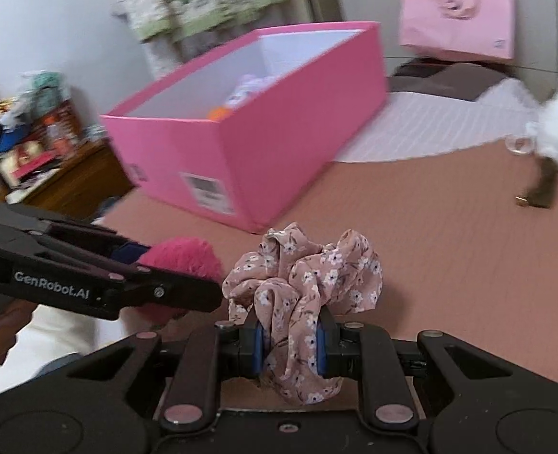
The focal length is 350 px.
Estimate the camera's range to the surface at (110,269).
0.150 m
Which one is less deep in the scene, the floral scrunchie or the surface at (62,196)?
The floral scrunchie
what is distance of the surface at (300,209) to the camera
0.316 m
